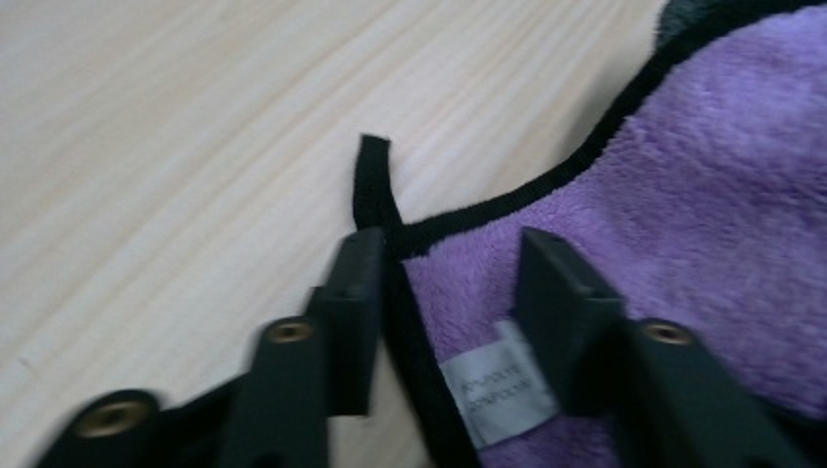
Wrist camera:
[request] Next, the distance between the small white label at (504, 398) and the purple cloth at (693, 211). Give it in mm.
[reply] 60
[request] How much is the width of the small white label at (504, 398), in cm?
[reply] 1.7
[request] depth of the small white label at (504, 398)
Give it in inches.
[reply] 3.3
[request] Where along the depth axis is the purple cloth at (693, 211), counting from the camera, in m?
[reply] 0.095
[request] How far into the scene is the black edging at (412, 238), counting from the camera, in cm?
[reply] 10.3
